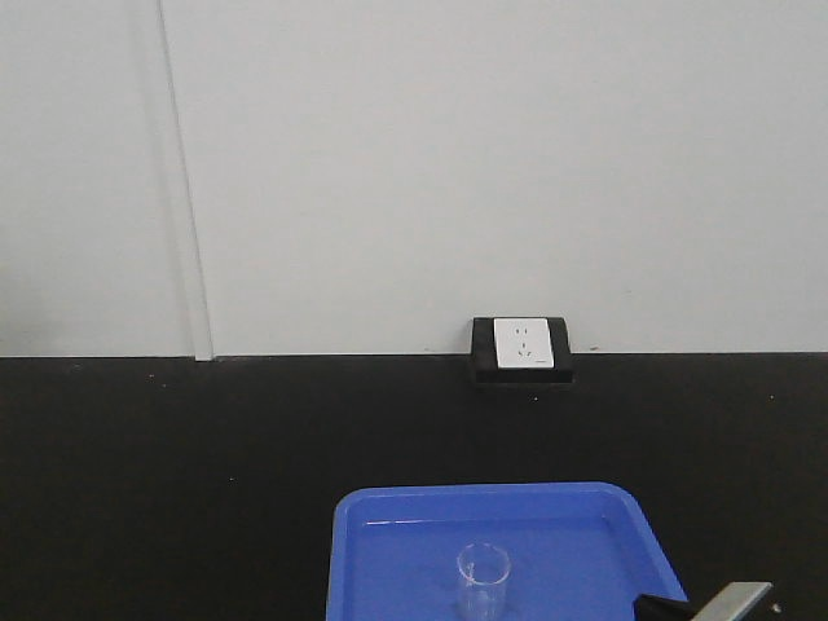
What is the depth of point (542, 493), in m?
0.720
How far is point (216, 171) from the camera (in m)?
0.923
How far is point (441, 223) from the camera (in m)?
0.962
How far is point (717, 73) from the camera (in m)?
0.879
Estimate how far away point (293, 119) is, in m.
0.893
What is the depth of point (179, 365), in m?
1.041
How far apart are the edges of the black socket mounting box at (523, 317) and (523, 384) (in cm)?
11.0
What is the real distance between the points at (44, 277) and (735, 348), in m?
1.114
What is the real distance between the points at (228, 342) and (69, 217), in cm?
29.7
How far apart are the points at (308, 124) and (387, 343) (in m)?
0.365
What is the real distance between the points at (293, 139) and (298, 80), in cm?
7.9
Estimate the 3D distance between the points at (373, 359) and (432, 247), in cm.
21.2
